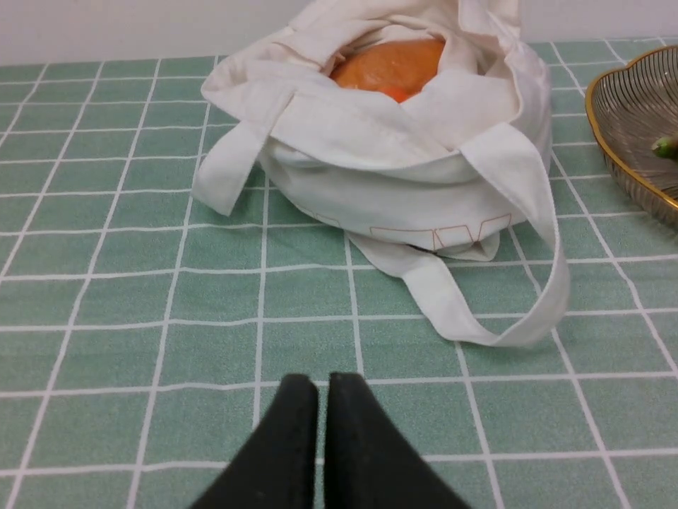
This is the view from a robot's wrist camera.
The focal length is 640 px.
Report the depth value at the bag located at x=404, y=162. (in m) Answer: 0.296 m.
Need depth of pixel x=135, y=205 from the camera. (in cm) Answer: 38.6 cm.
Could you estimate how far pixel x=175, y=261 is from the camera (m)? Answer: 0.348 m.
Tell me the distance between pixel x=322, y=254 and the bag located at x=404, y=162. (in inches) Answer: 3.2 in.
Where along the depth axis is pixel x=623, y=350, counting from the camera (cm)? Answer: 31.2 cm.
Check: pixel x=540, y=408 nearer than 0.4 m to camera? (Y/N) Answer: Y.
